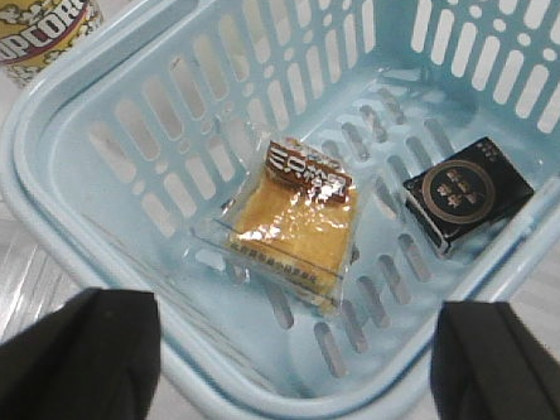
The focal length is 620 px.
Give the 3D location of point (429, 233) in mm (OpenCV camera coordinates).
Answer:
(103, 16, 423)

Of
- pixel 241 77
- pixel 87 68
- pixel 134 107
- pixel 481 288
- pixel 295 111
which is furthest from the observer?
pixel 295 111

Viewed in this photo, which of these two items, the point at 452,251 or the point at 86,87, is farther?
the point at 452,251

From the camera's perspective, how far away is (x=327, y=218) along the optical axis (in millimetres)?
390

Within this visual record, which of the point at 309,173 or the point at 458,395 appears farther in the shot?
the point at 309,173

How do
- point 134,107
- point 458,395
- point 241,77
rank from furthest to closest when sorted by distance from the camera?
point 241,77
point 134,107
point 458,395

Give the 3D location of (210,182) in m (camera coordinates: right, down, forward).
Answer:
(-0.049, -0.019, 0.433)

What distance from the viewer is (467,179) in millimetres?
417

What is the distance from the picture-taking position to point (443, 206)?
1.349 ft

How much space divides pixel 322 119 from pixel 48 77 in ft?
0.766

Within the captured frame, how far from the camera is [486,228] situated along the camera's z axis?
417mm

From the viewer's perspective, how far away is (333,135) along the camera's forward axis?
18.89 inches

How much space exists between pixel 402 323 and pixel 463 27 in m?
0.215

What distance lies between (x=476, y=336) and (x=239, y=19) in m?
0.294

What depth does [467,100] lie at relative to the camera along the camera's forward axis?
1.536 feet

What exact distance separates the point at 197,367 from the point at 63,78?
6.10 inches

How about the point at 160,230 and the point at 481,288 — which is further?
the point at 160,230

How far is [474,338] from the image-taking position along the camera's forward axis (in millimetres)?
98

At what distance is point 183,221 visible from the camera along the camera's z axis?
0.437 meters

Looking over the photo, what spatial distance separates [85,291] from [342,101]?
40.1cm

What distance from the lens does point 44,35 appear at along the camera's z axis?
1.487ft

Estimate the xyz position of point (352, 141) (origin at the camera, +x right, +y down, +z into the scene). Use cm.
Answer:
(5.6, -5.3, 47.5)

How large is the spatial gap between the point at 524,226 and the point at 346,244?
16.0 cm
